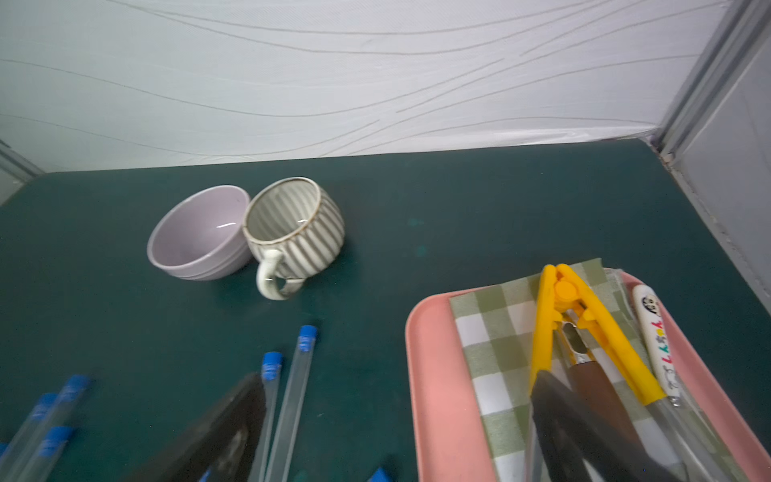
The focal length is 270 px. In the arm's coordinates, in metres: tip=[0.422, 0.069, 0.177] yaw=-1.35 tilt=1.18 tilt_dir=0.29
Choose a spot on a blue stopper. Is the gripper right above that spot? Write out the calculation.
Blue stopper: at (271, 360)
Going straight down, the gripper lands at: (425, 442)
Offset right in the image ≈ -0.145 m
Offset up in the image ≈ 0.061 m
Image right, in the arm's axes = (cos(yaw), sin(yaw)) = (cos(-1.35), sin(-1.35)) = (0.219, -0.976)
Image up, in the arm's axes = (-sin(yaw), cos(yaw)) = (0.976, 0.219)
Move = offset right × image right + offset up × image up = -0.145 × (0.219, -0.976) + 0.061 × (0.976, 0.219) = (0.028, 0.155) m
New position = tip + move = (0.422, 0.069) + (0.028, 0.155) = (0.450, 0.224) m
Length of the move = √(0.028² + 0.155²) = 0.158 m
Lined up (within 0.02 m)? 0.158 ≥ 0.02, so no
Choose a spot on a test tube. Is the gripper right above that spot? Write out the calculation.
Test tube: at (303, 350)
Going straight down, the gripper lands at: (425, 442)
Offset right in the image ≈ -0.116 m
Offset up in the image ≈ 0.070 m
Image right, in the arm's axes = (cos(yaw), sin(yaw)) = (cos(-1.35), sin(-1.35)) = (0.219, -0.976)
Image up, in the arm's axes = (-sin(yaw), cos(yaw)) = (0.976, 0.219)
Move = offset right × image right + offset up × image up = -0.116 × (0.219, -0.976) + 0.070 × (0.976, 0.219) = (0.043, 0.129) m
New position = tip + move = (0.422, 0.069) + (0.043, 0.129) = (0.465, 0.198) m
Length of the move = √(0.043² + 0.129²) = 0.136 m
Lined up (within 0.02 m)? 0.136 ≥ 0.02, so no
